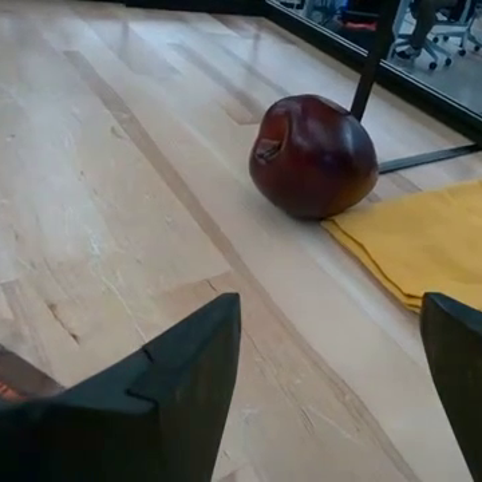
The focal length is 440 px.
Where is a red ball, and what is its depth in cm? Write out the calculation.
Position in the image: (313, 153)
Endpoints: (265, 112), (355, 203)
Size in the image = sqrt((355 - 265)^2 + (203 - 112)^2) = 128 px
Physical size: about 7.3 cm
Distance = focal length * physical size / size in the image = 440 * 7.3 / 128 = 25.1 cm
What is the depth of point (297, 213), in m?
0.25
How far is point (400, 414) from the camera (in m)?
0.17
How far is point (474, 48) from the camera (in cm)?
400.0
